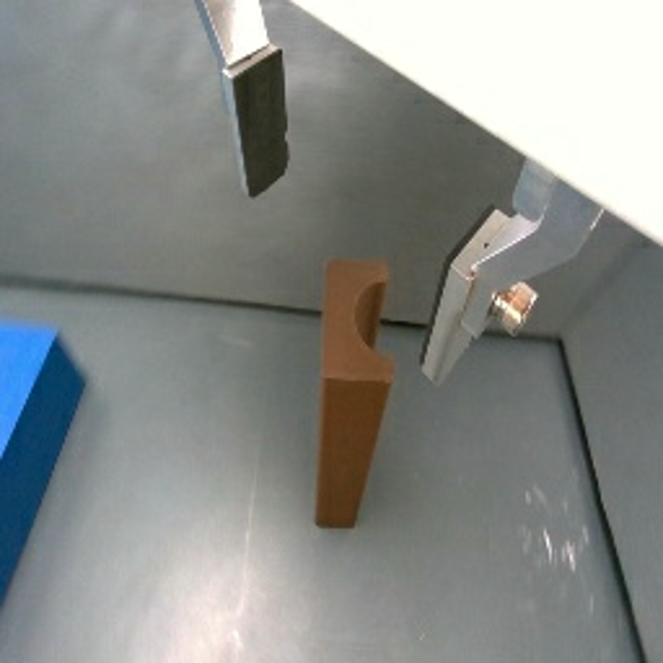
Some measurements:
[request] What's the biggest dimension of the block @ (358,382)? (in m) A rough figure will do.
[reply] 0.15m.
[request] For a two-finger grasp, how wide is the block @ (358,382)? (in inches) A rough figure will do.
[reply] Around 1in across.
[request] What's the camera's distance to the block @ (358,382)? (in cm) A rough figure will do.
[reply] It's about 16cm away.
